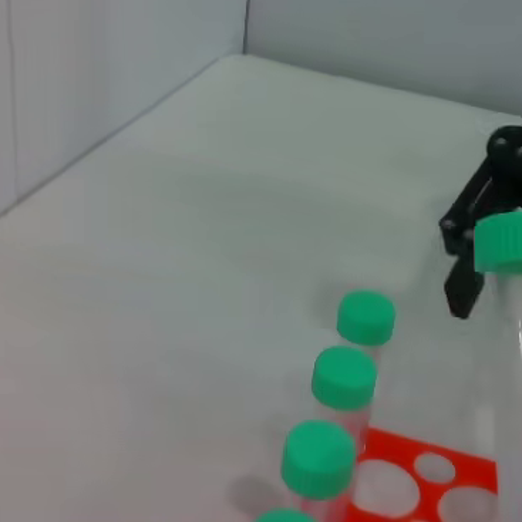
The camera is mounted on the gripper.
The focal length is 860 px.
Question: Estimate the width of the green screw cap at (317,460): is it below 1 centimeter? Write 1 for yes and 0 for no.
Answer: 0

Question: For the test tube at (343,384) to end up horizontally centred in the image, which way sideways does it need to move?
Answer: left

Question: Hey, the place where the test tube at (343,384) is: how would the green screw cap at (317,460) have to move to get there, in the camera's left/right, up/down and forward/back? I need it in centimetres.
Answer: right: 0.8, up: 1.5, forward: 3.1

